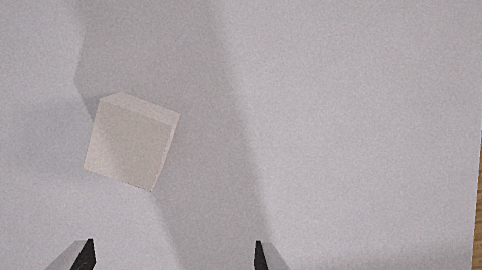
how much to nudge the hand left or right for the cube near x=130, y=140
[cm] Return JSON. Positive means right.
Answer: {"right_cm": -4.0}
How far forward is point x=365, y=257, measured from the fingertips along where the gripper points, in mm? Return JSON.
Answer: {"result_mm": 149}
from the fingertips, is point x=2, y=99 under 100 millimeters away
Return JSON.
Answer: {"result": false}
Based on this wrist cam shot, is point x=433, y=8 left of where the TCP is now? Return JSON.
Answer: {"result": false}
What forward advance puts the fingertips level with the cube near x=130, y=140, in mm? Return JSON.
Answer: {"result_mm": 111}
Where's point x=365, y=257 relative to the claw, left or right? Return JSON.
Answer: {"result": "right"}
